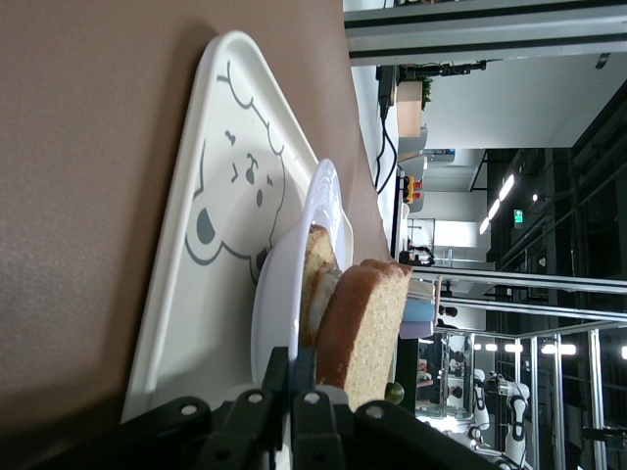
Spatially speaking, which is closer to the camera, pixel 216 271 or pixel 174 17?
pixel 174 17

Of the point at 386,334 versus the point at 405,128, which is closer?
the point at 386,334

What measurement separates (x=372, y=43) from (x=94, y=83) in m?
0.321

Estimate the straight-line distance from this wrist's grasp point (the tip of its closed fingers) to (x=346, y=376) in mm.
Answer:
27

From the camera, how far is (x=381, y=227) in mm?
1001

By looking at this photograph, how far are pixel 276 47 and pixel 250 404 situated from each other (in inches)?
8.85

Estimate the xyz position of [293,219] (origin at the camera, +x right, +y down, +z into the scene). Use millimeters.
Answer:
(-18, -15, 299)

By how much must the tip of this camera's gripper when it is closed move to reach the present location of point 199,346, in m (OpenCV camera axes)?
(-0.044, -0.013, 0.011)

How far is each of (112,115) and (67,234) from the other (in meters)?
0.042

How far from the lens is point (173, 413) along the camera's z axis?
110 mm

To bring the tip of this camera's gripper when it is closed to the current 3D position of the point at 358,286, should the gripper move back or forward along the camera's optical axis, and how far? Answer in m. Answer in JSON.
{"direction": "forward", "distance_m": 0.030}

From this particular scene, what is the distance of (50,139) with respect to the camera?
0.336 ft

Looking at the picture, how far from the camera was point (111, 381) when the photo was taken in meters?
0.128

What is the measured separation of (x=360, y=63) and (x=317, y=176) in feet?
0.799

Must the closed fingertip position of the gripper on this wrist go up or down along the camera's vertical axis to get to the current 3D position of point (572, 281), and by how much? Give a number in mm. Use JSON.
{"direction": "down", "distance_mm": 83}

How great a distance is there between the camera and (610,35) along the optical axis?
1.081 feet

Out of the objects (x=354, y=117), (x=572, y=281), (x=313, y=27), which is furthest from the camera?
(x=572, y=281)

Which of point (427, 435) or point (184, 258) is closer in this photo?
point (427, 435)

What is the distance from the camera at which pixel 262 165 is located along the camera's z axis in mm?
235

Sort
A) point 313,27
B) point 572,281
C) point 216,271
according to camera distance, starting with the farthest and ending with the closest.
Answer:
1. point 572,281
2. point 313,27
3. point 216,271

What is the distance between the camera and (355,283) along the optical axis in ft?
0.642

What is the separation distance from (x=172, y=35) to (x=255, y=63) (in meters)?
0.055

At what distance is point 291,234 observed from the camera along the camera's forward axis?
7.57 inches

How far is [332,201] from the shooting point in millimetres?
275

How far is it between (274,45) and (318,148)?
12.8 cm

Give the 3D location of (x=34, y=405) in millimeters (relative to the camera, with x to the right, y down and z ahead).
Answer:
(-76, 45, 102)

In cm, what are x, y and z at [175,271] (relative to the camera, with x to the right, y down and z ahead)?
(-5.3, 1.2, 14.2)
